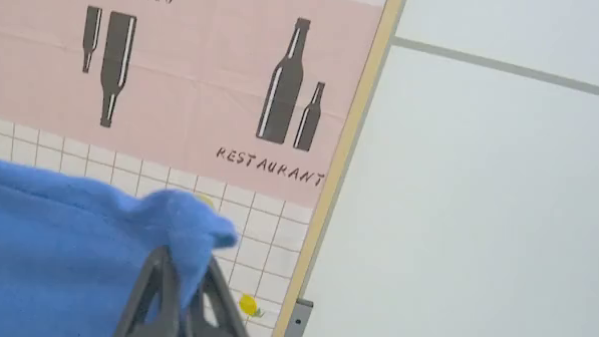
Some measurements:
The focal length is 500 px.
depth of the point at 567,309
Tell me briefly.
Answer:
Roughly 104.2 centimeters from the viewpoint.
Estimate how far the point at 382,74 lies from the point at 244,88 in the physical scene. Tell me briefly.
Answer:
Approximately 26.2 centimeters.
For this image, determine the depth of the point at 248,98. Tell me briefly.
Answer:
79.2 centimeters.
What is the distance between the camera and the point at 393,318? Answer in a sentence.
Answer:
I'd estimate 104.3 centimeters.
